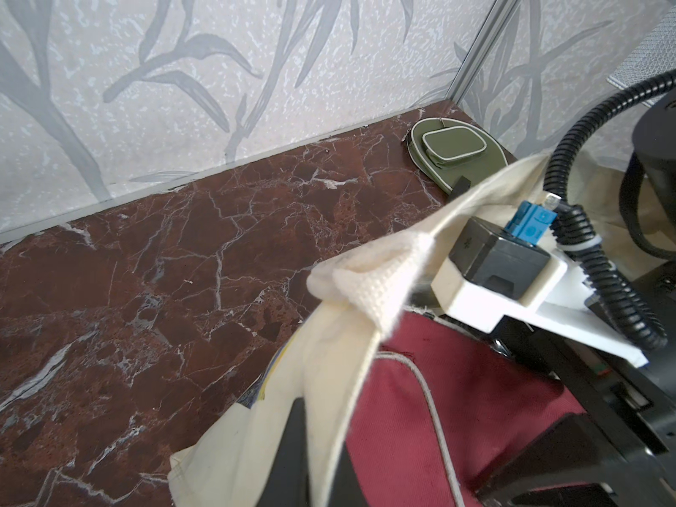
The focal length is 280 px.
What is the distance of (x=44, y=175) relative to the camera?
33.6cm

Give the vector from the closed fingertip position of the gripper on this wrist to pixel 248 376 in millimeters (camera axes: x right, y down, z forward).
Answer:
(-98, 86, 231)

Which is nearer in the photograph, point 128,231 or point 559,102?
point 128,231

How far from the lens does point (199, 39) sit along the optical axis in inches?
13.44

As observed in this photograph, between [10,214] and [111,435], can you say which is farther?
[10,214]

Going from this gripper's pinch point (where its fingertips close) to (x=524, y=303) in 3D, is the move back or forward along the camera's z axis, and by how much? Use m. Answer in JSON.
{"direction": "forward", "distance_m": 0.023}

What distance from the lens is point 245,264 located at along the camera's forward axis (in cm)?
39.4

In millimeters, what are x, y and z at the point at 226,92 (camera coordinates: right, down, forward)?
(-169, -226, 411)

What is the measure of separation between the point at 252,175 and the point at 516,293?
1.447ft

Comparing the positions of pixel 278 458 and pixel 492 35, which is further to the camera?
pixel 492 35

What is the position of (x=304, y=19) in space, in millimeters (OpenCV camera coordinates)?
(-51, -319, 407)

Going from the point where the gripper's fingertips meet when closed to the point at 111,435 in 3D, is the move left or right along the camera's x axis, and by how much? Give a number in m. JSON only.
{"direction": "left", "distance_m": 0.223}

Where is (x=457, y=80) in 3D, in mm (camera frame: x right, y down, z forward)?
(296, -410, 745)

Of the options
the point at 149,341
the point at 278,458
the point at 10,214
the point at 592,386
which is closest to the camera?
the point at 278,458

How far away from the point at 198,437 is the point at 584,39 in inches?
33.94

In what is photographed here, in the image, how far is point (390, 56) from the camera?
563 mm

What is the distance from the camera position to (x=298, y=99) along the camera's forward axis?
500 millimetres

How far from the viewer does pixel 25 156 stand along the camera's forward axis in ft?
1.017

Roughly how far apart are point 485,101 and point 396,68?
0.281 meters

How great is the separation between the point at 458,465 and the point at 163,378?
29.7cm

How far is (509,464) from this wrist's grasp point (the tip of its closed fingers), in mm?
130

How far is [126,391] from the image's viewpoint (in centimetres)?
28.9

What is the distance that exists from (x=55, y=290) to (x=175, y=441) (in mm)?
229

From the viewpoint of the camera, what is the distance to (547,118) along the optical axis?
65.7 centimetres

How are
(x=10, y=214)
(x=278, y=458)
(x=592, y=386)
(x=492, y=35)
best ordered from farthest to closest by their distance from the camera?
1. (x=492, y=35)
2. (x=10, y=214)
3. (x=592, y=386)
4. (x=278, y=458)

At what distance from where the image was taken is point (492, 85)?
714mm

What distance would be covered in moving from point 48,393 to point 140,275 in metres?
0.144
